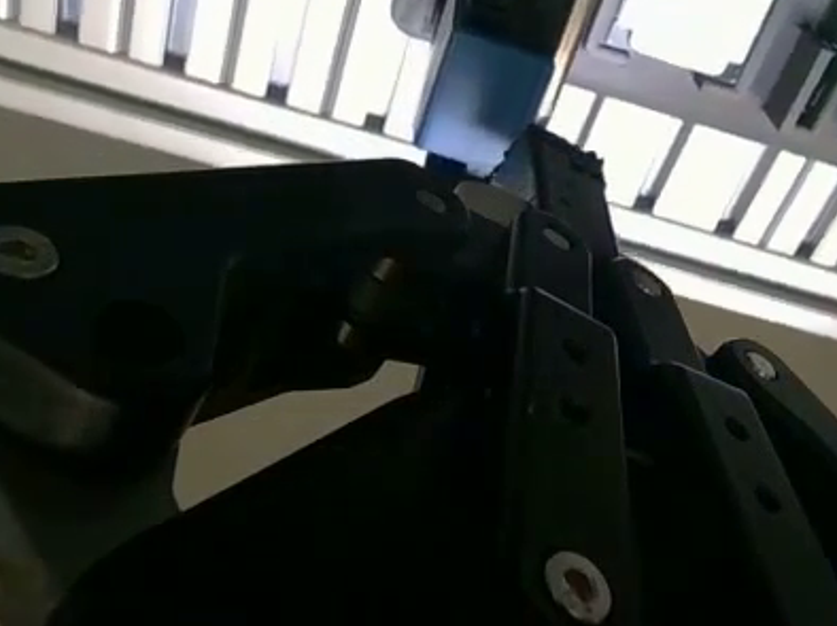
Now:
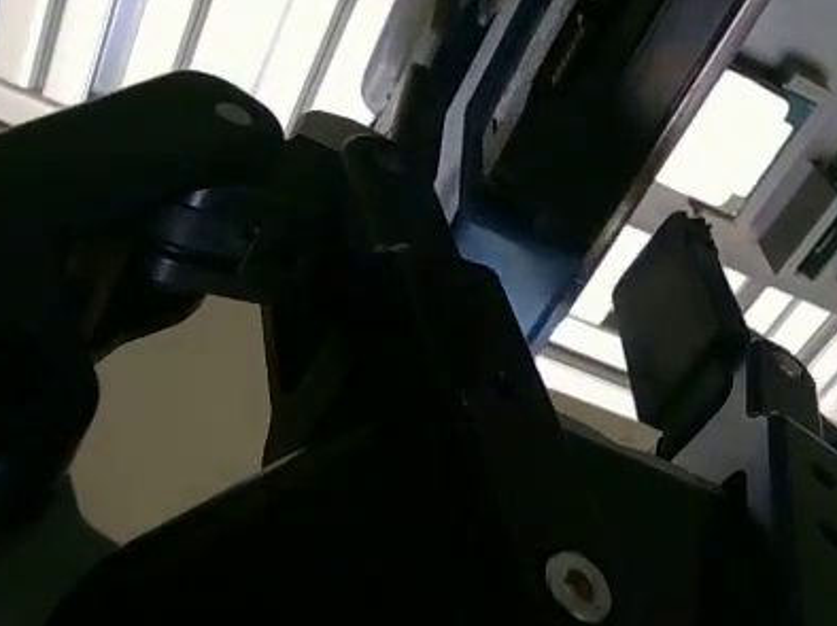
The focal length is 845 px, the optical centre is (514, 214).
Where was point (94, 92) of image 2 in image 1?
[169, 52]
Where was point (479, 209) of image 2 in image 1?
[467, 26]
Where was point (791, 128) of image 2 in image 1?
out of view
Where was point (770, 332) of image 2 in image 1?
[791, 195]
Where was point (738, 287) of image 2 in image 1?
[756, 159]
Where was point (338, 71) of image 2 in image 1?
[369, 2]
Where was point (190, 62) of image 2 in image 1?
[245, 13]
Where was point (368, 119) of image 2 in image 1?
[403, 43]
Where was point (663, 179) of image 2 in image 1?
[666, 56]
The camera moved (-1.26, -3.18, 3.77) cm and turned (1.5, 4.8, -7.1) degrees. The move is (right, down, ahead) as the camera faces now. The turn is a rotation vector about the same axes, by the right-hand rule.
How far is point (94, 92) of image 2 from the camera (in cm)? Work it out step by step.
In image 1: (169, 52)
Lens distortion: small
Corrected for the turn = (169, 52) rotated by (-1.5, -4.8, 7.1) degrees = (108, 22)
Disparity in y = 22 - 92 = -70 px
Pixels from centre = 22 - 214 = -192 px
Depth = (focal length · move down - pixels from centre · move ahead) / disparity = (845 · (-3.18) - (-192) · 3.77) / (-70) = (-2687.1 - (-723.84)) / (-70) = -1963.26 / (-70) = 28.0 cm
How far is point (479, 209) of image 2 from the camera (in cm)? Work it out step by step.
In image 1: (467, 26)
Lens distortion: small
Corrected for the turn = (467, 26) rotated by (-1.5, -4.8, 7.1) degrees = (419, 39)
Disparity in y = 39 - 209 = -170 px
Pixels from centre = 39 - 214 = -175 px
Depth = (focal length · move down - pixels from centre · move ahead) / disparity = (845 · (-3.18) - (-175) · 3.77) / (-170) = (-2687.1 - (-659.75)) / (-170) = -2027.35 / (-170) = 11.9 cm
